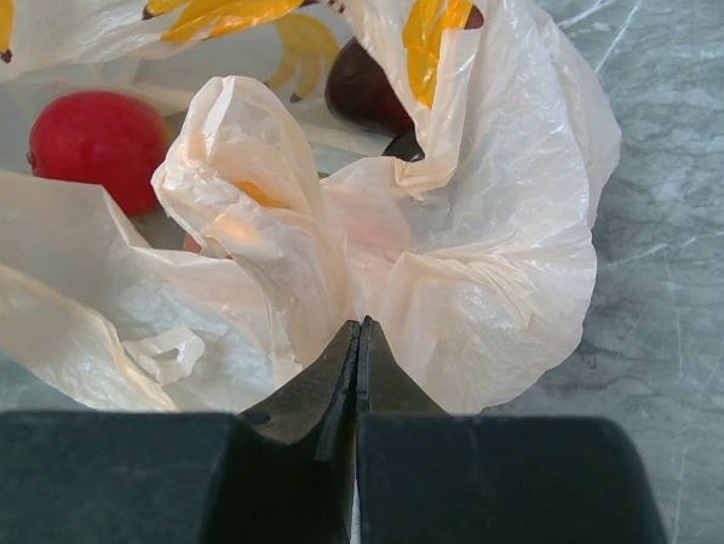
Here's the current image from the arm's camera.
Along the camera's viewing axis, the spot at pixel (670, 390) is 9 in out.
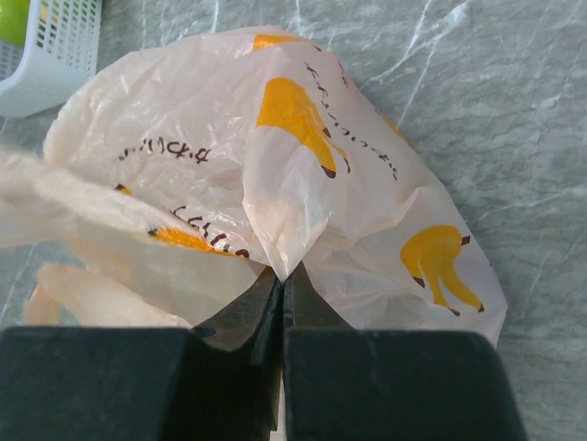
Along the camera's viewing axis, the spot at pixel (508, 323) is 10 in out.
